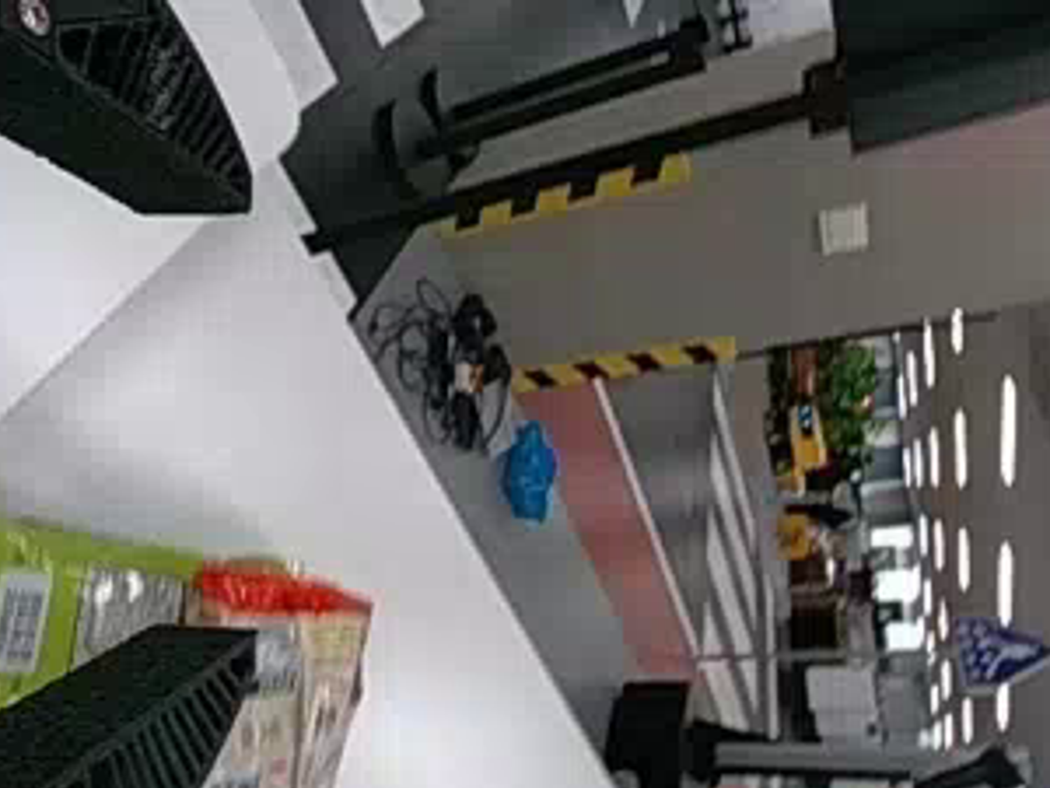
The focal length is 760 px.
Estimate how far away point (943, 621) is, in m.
11.540
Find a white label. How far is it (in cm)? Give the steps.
Position in the image: (22, 586)
Edge pixels: (7, 671), (23, 574)
Span in pixels = √((23 - 7)² + (671 - 574)²) = 98 px
True span ≈ 3.8 cm
Distance from the camera = focal length × true span / span in pixels = 760 × 3.8 / 98 = 29.5 cm
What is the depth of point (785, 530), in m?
9.746
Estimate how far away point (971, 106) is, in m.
1.280
